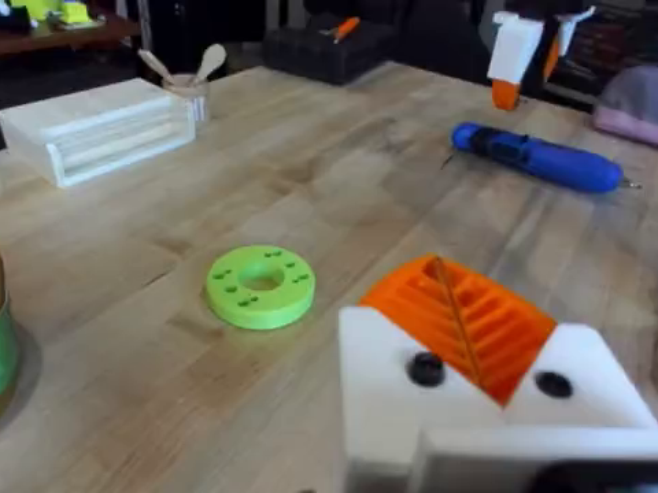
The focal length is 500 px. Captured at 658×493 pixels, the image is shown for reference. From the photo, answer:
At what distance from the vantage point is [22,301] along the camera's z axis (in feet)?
1.304

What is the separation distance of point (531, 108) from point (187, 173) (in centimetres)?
63.1

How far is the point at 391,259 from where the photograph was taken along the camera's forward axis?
489mm

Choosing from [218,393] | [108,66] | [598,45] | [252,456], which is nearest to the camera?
[252,456]

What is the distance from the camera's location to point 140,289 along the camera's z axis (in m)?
0.420

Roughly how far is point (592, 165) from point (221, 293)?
19.14 inches

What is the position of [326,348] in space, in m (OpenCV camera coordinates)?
(-0.002, 0.079, 0.386)

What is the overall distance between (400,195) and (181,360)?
0.337 metres

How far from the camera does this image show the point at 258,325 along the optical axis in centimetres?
39.0

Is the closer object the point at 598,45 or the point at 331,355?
the point at 331,355

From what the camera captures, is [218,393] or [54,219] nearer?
[218,393]

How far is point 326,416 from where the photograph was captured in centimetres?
33.6

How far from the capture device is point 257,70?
0.936 metres

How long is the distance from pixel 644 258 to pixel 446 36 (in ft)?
4.522

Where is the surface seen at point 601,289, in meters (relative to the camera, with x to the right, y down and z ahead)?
(0.258, 0.041, 0.481)

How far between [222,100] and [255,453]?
0.619 metres

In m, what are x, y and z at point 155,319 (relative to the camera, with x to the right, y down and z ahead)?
(-0.138, 0.059, 0.393)

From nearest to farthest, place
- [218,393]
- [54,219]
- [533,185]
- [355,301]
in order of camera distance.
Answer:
1. [218,393]
2. [355,301]
3. [54,219]
4. [533,185]

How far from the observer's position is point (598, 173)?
0.620 meters

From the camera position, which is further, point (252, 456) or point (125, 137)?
point (125, 137)

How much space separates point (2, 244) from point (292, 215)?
27.9 centimetres

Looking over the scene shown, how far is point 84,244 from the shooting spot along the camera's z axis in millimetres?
464

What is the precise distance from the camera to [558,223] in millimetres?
576
